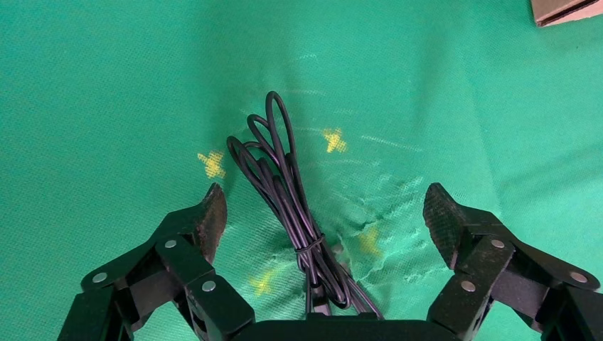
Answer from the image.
> Which of the point at (532,13) and the point at (555,320) is the camera farther from?
the point at (532,13)
> So how far away from us is the point at (267,91) in this picture? No need to be exact.
Roughly 16 centimetres from the viewpoint.
> Tell me the distance between the camera and the point at (528,275). No need to be exact.
Close to 9 centimetres.
> Which is the far one, the point at (392,22) or the point at (565,47)?
It's the point at (565,47).
